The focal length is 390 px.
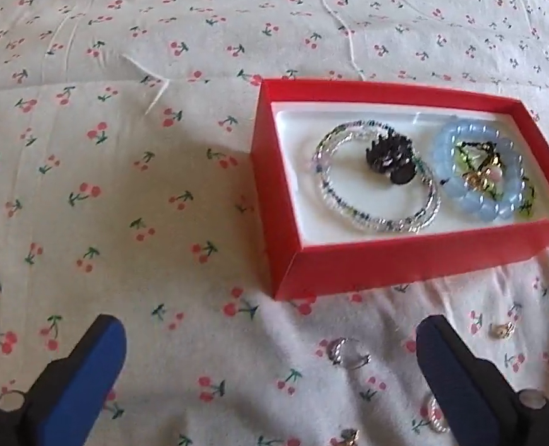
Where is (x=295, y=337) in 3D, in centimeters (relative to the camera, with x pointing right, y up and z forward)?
(1.0, -5.3, 17.7)

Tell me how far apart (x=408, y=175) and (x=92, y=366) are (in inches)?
6.26

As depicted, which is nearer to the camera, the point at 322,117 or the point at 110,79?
the point at 322,117

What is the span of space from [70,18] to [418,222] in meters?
0.289

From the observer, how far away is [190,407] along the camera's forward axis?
0.153 m

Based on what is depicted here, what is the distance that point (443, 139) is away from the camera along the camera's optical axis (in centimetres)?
19.8

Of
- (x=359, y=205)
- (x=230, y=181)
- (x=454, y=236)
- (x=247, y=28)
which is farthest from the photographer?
(x=247, y=28)

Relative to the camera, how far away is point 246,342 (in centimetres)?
16.8

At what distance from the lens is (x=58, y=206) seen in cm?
18.5

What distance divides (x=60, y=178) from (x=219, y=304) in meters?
0.113

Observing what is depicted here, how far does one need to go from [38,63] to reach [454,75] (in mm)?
321

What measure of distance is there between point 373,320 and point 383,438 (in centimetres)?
6.1

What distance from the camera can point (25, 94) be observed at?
0.215 metres

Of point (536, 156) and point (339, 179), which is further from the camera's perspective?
point (536, 156)

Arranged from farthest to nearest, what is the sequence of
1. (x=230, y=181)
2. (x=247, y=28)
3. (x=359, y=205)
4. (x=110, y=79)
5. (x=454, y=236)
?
1. (x=247, y=28)
2. (x=110, y=79)
3. (x=230, y=181)
4. (x=359, y=205)
5. (x=454, y=236)

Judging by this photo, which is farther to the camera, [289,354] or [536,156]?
[536,156]

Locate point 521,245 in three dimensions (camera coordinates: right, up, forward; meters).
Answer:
(0.138, -0.013, 0.185)

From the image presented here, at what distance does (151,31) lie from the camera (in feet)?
0.772

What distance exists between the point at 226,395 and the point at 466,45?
33.9cm

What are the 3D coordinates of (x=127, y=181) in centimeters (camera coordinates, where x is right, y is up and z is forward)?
(-7.8, 2.2, 19.5)

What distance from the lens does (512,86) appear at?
29.1 centimetres

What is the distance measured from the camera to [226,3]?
0.282 m

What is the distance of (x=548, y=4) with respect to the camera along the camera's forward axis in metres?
0.371
